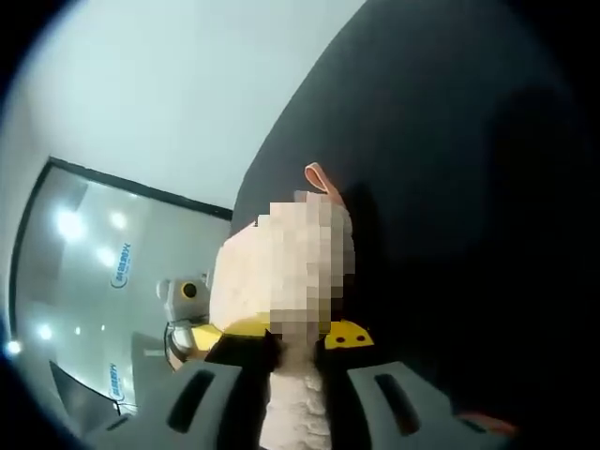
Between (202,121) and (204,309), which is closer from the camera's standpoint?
(204,309)

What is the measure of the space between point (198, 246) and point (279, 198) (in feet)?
2.873

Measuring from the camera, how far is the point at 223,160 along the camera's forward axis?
75.5 centimetres

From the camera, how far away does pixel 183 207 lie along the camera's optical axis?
1005 millimetres

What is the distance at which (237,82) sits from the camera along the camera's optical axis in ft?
1.489

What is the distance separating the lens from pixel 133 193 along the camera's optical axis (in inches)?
32.89

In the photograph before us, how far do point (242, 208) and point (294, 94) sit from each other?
415 millimetres

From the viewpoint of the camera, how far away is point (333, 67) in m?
0.267

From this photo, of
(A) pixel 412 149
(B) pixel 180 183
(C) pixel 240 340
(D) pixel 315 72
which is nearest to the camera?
(C) pixel 240 340

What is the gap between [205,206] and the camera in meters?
1.050

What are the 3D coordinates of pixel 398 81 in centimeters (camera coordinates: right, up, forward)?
(8.6, 12.4, 12.1)

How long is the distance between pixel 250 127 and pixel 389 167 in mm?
621

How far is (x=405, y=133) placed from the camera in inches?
4.40

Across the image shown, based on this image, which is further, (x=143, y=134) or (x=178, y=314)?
(x=143, y=134)

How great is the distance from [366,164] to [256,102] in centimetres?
53.9

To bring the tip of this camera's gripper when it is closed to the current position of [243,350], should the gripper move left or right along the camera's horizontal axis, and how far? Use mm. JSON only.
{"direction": "left", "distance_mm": 36}

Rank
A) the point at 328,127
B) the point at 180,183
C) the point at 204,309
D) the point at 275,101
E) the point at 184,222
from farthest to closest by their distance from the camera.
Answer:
1. the point at 184,222
2. the point at 180,183
3. the point at 275,101
4. the point at 204,309
5. the point at 328,127

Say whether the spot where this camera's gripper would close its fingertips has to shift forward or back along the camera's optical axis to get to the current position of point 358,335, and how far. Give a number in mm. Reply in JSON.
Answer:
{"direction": "back", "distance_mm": 45}

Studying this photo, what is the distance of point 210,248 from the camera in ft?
3.374

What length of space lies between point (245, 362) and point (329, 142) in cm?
21.6

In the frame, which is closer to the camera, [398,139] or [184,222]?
[398,139]

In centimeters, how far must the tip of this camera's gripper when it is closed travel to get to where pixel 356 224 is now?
6.4

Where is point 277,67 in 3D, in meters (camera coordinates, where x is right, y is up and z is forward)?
(-0.060, 0.434, 0.418)

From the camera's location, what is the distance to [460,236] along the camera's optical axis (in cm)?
6.8

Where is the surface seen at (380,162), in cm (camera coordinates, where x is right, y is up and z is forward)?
(5.9, 4.5, 13.2)

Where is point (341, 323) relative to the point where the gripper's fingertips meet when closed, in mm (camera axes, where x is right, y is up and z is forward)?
(11, 2, -33)

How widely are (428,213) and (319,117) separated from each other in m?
0.229
